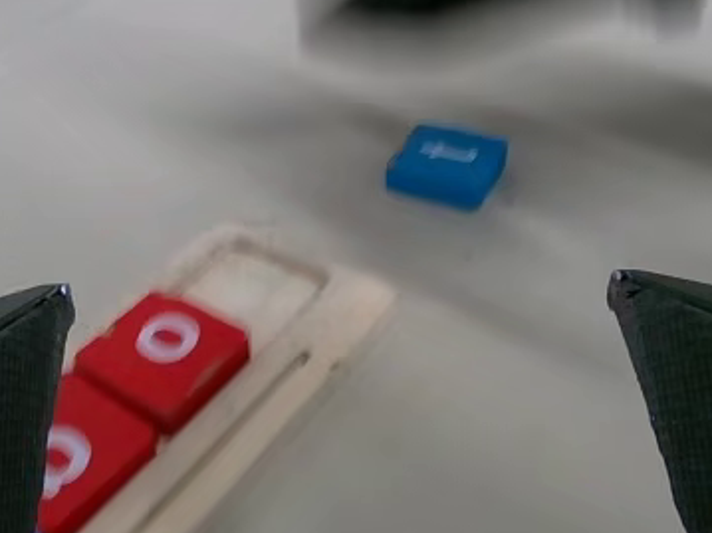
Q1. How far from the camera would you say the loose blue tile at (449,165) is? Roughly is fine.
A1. 236 mm.

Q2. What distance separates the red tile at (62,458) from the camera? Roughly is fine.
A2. 151 mm.

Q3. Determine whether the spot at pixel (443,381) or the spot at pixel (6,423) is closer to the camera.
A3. The spot at pixel (6,423).

